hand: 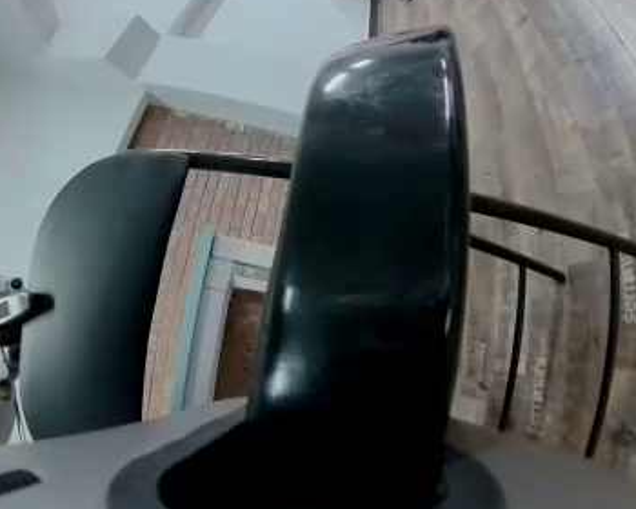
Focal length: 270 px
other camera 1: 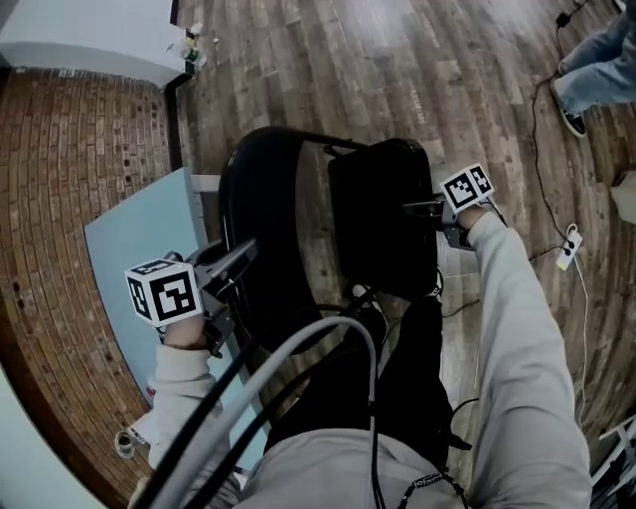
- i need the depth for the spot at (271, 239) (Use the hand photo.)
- The depth is 59.1 inches.
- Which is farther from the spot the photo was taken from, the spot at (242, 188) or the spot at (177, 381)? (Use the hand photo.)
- The spot at (242, 188) is the more distant one.
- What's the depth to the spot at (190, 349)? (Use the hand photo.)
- Looks like 21.6 inches.
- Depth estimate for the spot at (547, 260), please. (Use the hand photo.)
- I'd say 21.7 inches.
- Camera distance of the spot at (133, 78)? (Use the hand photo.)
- Approximately 47.6 inches.
